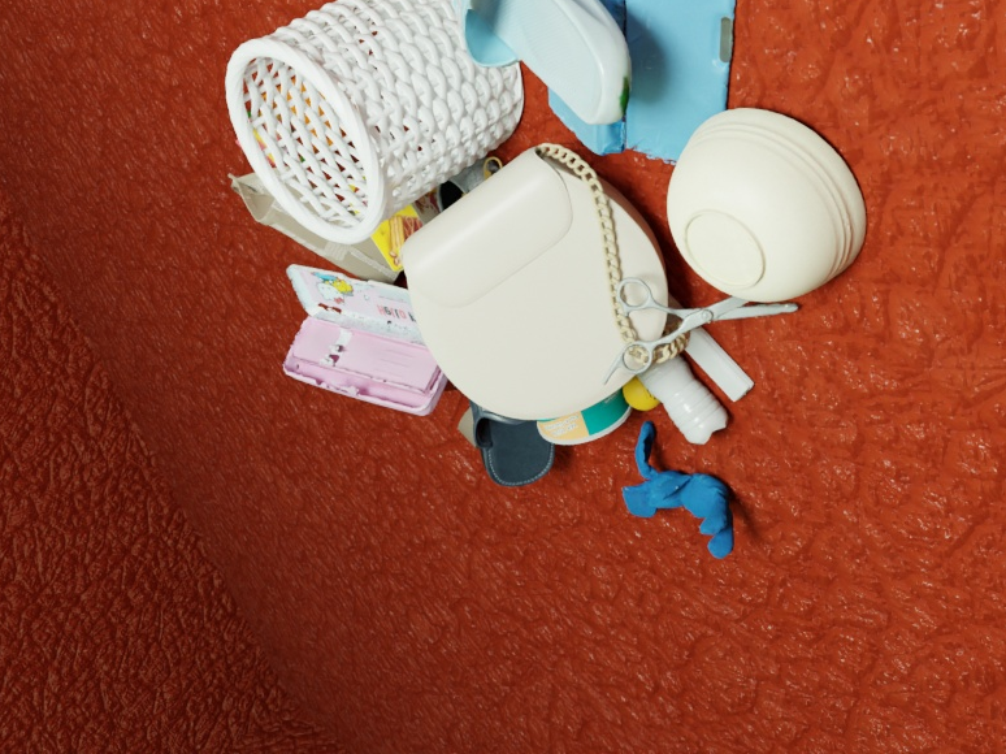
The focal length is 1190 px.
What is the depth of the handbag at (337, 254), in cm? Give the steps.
Opposite edges: (230, 183), (397, 278)
True size ≈ 20.8 cm
Size in pixels = √((397 - 230)² + (278 - 183)²) = 192 px
Distance from the camera = focal length × true size / size in pixels = 1190 × 20.8 / 192 = 128.9 cm
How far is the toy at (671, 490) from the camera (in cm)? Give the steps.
Opposite edges: (634, 457), (733, 541)
True size ≈ 12.7 cm
Size in pixels = √((733 - 634)² + (541 - 457)²) = 130 px
Distance from the camera = focal length × true size / size in pixels = 1190 × 12.7 / 130 = 116.3 cm
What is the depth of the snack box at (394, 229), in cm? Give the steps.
Opposite edges: (334, 262), (436, 189)
True size ≈ 13.1 cm
Size in pixels = √((436 - 334)² + (262 - 189)²) = 125 px
Distance from the camera = focal length × true size / size in pixels = 1190 × 13.1 / 125 = 124.7 cm
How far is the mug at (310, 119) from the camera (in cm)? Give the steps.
Opposite edges: (272, 82), (361, 160)
True size ≈ 12.4 cm
Size in pixels = √((361 - 272)² + (160 - 82)²) = 118 px
Distance from the camera = focal length × true size / size in pixels = 1190 × 12.4 / 118 = 125.1 cm
